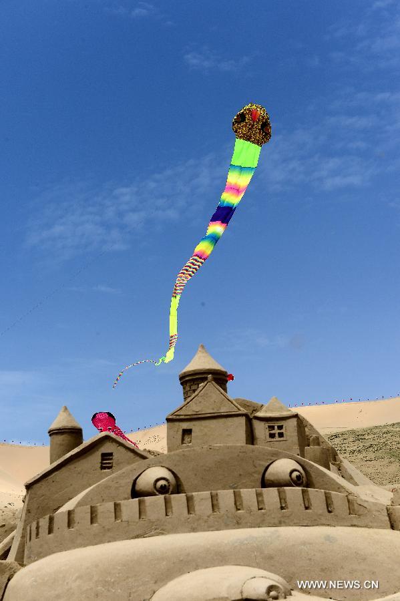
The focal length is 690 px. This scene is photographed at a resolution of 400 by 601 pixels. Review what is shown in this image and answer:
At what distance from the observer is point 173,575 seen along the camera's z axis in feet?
56.9

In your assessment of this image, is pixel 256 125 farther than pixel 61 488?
Yes

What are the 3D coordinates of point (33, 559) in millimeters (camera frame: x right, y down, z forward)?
(-5037, 7858, 20750)

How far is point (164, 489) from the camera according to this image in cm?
2072

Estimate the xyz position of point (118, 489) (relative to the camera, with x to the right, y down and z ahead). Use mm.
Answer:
(-2533, 5886, 21297)

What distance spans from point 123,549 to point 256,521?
3.73m

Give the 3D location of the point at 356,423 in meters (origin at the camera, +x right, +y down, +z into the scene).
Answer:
(16.98, 13.39, 74.44)

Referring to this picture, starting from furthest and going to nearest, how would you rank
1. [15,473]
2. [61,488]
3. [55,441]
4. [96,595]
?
[15,473], [55,441], [61,488], [96,595]

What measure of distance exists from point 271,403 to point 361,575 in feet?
32.4

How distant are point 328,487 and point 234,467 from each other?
9.68ft

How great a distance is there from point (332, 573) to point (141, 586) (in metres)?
4.85

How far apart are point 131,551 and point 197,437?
7960 millimetres

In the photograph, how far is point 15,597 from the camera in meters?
19.6

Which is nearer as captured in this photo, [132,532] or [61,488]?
[132,532]

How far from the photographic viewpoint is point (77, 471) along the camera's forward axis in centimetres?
2484

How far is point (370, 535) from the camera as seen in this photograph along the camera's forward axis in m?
19.2

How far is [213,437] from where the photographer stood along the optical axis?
2562cm

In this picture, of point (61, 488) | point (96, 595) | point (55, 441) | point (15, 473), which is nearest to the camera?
point (96, 595)

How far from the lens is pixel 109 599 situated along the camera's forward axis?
17.2 meters

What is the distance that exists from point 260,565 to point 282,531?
1.38 meters

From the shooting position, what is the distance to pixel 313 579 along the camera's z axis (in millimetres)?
17281

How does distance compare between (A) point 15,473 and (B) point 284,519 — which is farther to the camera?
(A) point 15,473

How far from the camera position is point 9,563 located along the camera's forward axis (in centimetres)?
2122
